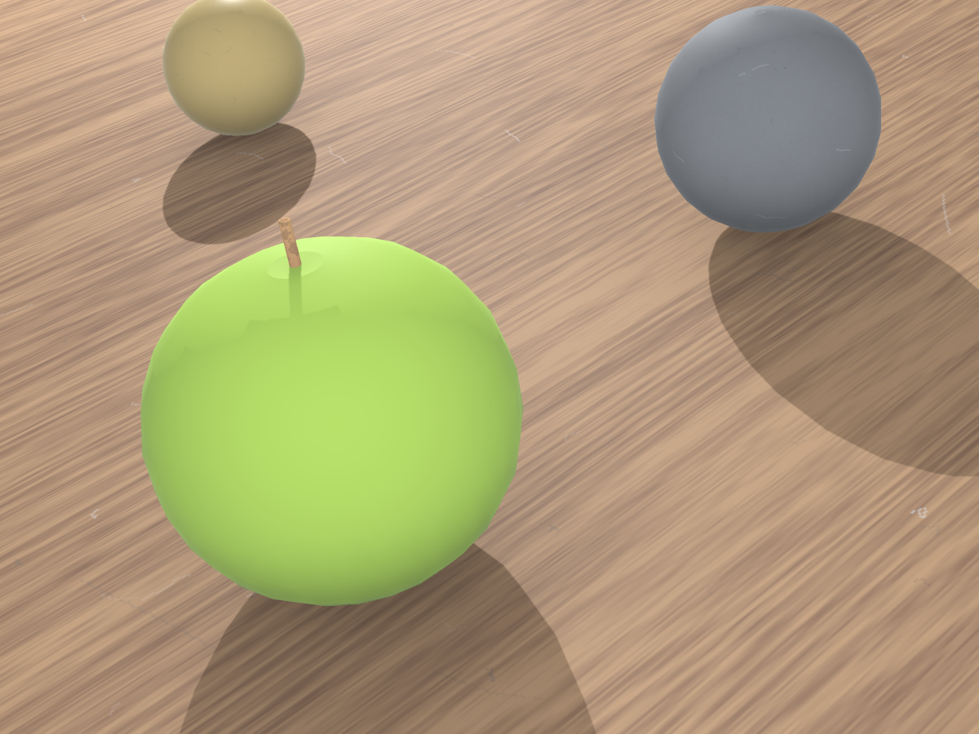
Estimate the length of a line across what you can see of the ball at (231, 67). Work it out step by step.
Physical size ≈ 5.5 cm
Opposite edges: (163, 67), (304, 67)
Apparent size = 304 - 163 = 141 px
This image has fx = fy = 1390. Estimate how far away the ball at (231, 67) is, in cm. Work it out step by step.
Depth = focal length * physical size / apparent size = 1390 * 5.5 / 141 = 54.2 cm
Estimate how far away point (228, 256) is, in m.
0.474
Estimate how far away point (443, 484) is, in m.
0.273
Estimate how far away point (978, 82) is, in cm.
50.2
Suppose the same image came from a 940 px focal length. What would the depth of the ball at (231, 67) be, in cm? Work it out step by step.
Depth = focal length * physical size / apparent size = 940 * 5.5 / 141 = 36.7 cm
